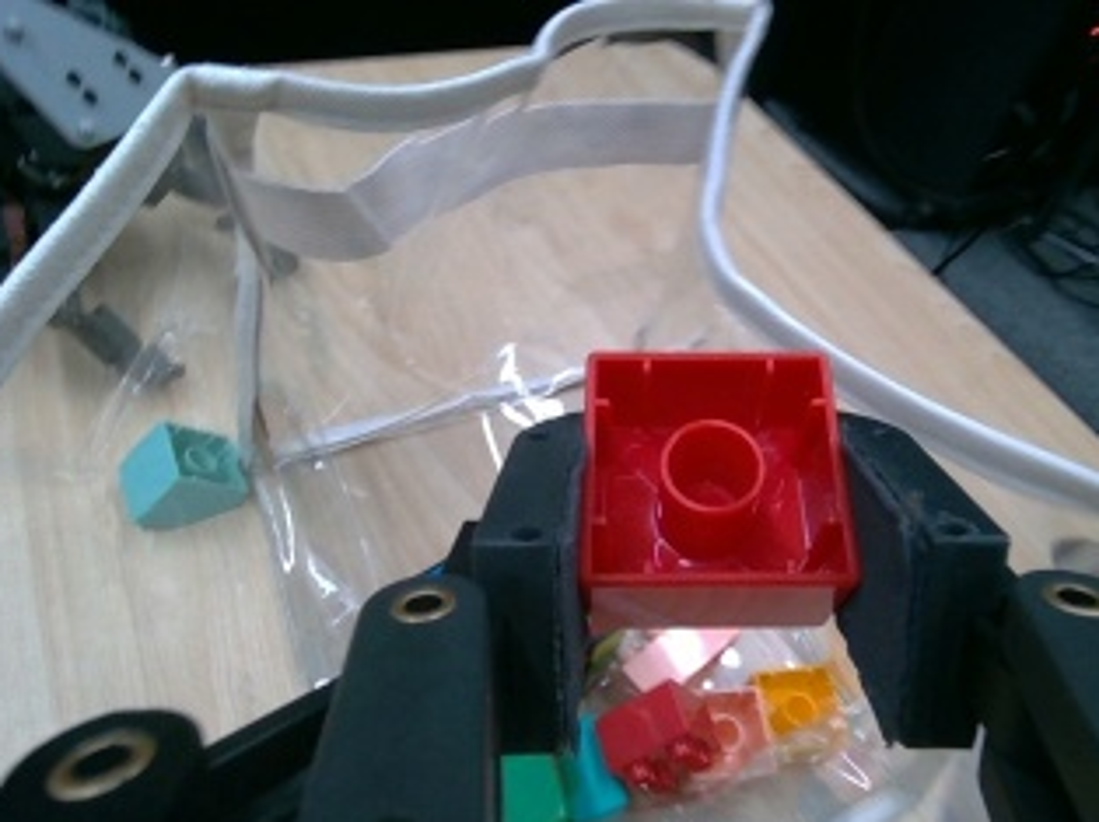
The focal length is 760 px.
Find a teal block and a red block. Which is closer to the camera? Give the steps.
Teal block: pixel (183, 480), depth ≈ 28.8 cm
Red block: pixel (719, 533), depth ≈ 9.1 cm
Compare the depths: 9.1 < 28.8
Answer: red block
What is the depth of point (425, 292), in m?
0.419
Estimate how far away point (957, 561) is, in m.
0.069
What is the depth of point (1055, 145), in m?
1.778
